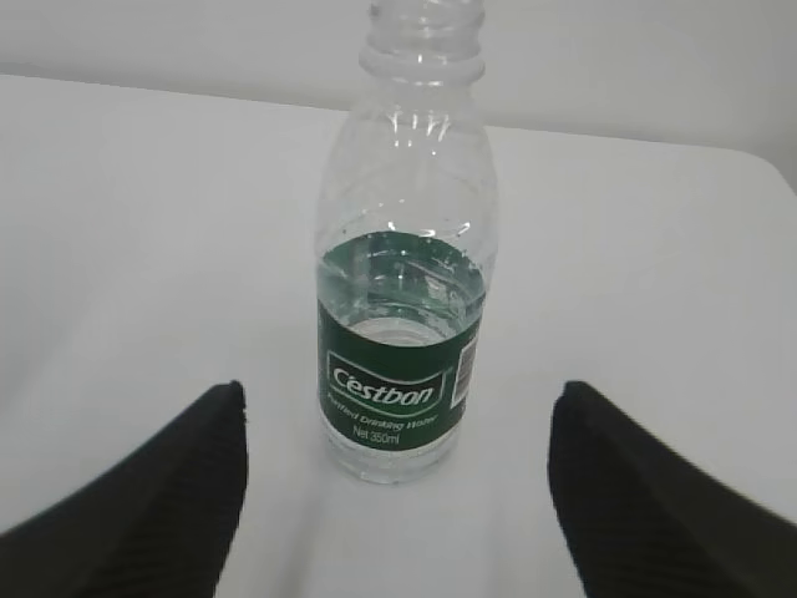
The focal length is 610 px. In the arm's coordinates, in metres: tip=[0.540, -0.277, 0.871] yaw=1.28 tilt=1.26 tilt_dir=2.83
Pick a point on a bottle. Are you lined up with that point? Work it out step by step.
Bottle: pixel (405, 263)
Going straight down, the gripper lands: below the image
Offset right in the image ≈ 0.006 m
Offset up in the image ≈ 0.064 m
Image right, in the arm's axes = (cos(yaw), sin(yaw)) = (cos(1.28), sin(1.28)) = (0.287, 0.958)
Image up, in the arm's axes = (-sin(yaw), cos(yaw)) = (-0.958, 0.287)
Move = offset right × image right + offset up × image up = 0.006 × (0.287, 0.958) + 0.064 × (-0.958, 0.287) = (-0.060, 0.024) m
New position = tip + move = (0.540, -0.277) + (-0.060, 0.024) = (0.480, -0.253) m
Distance to move = √((-0.060)² + 0.024²) = 0.065 m
Lined up (within 0.02 m)? 0.065 ≥ 0.02, so no
